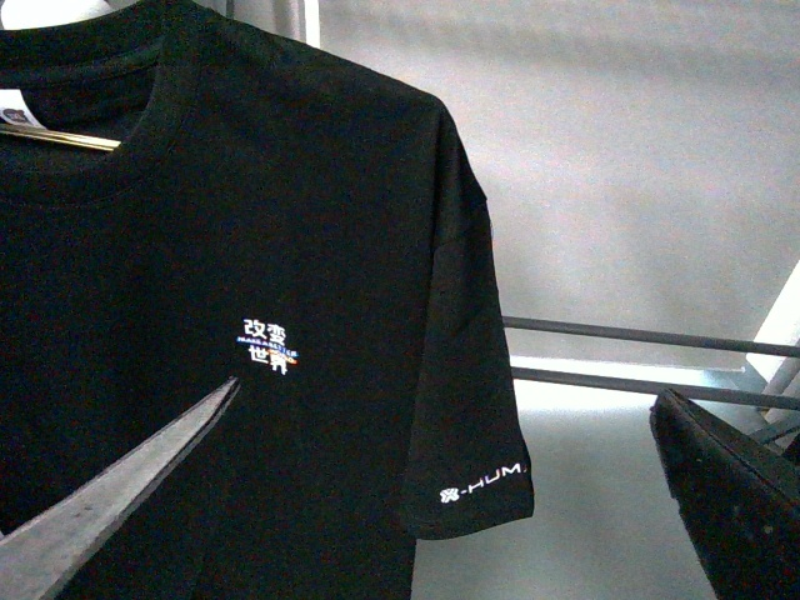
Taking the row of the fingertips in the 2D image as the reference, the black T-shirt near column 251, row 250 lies above it.
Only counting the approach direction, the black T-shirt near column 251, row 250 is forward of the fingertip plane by 0.203 meters.
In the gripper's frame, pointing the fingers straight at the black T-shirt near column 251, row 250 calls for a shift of 0.100 meters left and 0.056 meters down.
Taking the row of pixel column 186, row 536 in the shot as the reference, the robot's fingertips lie above it.
